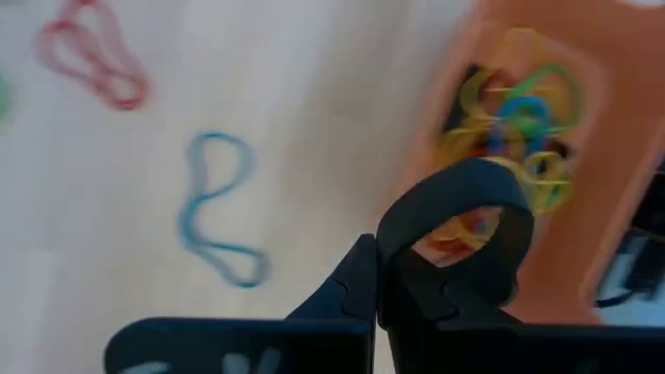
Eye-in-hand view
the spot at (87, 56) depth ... 22.4 centimeters
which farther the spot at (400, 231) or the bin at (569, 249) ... the bin at (569, 249)
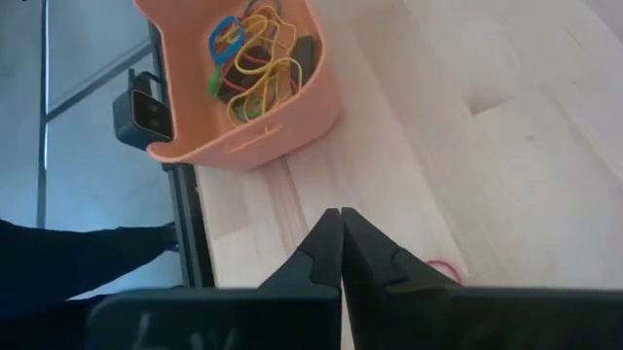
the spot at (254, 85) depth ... 26.6 centimeters
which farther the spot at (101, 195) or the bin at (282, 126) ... the spot at (101, 195)
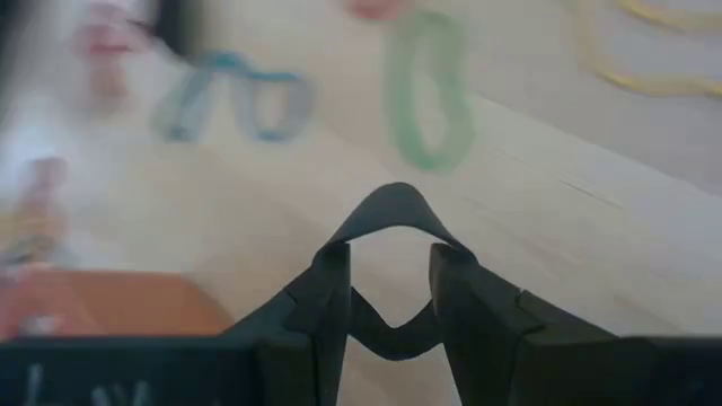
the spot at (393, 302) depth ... 17.7 centimeters
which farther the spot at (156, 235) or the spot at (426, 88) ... the spot at (156, 235)
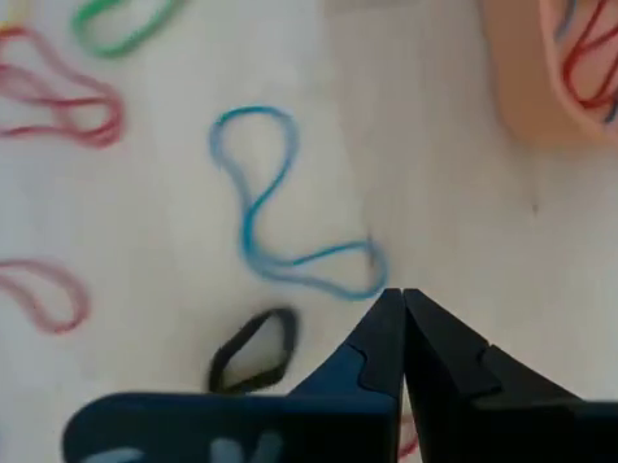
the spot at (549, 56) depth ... 12.8 centimeters
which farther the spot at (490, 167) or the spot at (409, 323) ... the spot at (490, 167)
